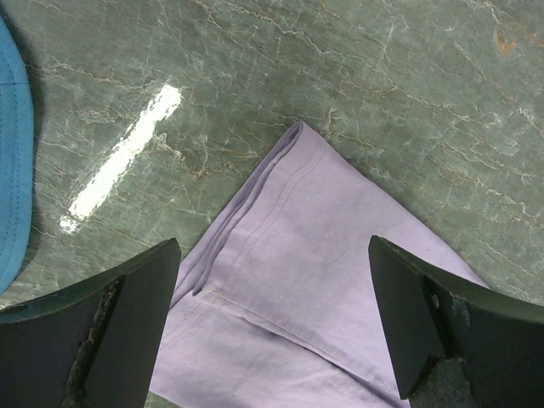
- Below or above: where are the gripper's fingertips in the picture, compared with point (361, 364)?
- Above.
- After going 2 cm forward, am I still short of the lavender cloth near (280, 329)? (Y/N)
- N.
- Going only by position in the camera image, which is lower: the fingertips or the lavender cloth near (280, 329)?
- The lavender cloth near (280, 329).
